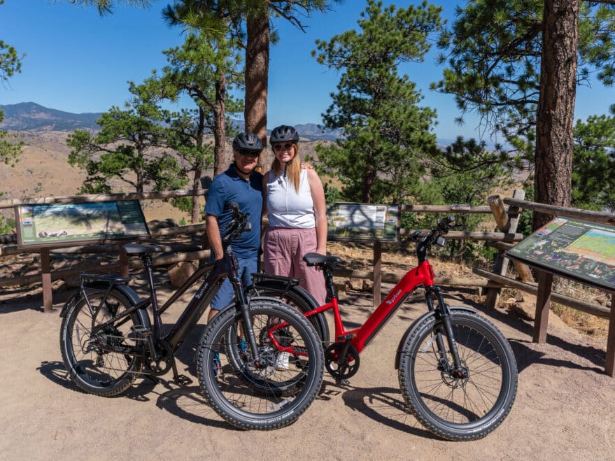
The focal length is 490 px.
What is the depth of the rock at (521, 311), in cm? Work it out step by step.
Endpoints: (508, 308), (534, 313)
Real span: about 27.7 cm
Apparent span = sqrt((534 - 508)^2 + (313 - 308)^2) = 26 px
Distance = focal length * real span / apparent span = 490 * 27.7 / 26 = 522.0 cm
